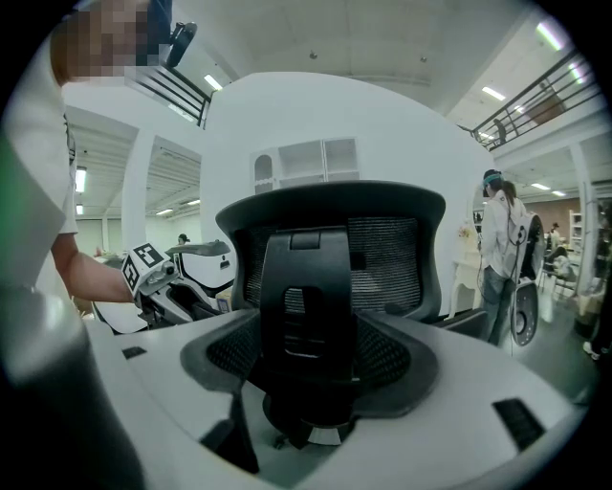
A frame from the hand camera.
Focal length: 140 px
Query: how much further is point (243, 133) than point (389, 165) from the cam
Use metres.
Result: 0.32 m
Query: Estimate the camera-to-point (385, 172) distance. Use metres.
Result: 1.11 m
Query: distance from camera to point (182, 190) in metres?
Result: 3.24 m
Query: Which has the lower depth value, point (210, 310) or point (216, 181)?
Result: point (210, 310)
